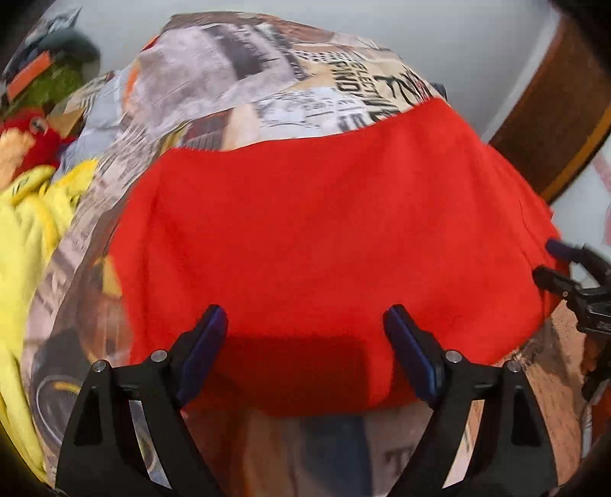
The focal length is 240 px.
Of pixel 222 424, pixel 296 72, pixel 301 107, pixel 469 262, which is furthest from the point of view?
pixel 296 72

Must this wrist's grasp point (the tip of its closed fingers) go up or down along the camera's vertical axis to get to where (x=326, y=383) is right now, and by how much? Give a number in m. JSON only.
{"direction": "down", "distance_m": 0.037}

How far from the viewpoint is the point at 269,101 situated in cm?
25.2

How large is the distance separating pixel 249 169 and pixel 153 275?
0.102 metres

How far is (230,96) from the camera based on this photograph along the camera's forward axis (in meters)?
0.301

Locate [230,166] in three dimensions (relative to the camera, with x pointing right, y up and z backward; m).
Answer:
(-0.058, 0.062, -0.168)

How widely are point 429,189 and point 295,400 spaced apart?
6.43 inches

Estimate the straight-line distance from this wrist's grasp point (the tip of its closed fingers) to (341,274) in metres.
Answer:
0.028

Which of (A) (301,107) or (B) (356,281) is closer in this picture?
(B) (356,281)

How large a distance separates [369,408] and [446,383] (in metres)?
0.062

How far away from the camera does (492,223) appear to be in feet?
0.464

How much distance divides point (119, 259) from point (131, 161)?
0.603 ft

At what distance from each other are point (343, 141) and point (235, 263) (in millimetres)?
123

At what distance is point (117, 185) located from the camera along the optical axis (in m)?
0.201

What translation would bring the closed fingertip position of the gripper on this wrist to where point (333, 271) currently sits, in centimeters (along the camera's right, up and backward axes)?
(1.6, 2.1, -0.1)

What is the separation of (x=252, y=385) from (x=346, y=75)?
456 millimetres

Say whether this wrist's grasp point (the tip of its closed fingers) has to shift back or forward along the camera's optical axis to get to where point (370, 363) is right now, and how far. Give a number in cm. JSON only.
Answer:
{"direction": "back", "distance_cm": 2.2}

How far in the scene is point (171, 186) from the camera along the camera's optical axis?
6.15 inches

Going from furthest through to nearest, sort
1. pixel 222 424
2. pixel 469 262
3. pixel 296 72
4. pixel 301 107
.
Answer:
pixel 296 72 → pixel 301 107 → pixel 469 262 → pixel 222 424

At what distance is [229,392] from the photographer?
108mm

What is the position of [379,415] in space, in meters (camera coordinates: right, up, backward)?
(0.040, -0.093, -0.100)

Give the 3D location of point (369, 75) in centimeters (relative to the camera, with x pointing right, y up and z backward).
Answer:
(11.8, 31.5, -33.9)

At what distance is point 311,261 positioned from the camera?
5.28 inches

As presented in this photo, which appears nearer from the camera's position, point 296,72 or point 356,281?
point 356,281

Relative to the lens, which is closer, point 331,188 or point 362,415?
point 362,415

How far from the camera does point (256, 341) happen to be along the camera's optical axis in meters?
0.116

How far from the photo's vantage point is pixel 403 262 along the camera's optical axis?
131 mm
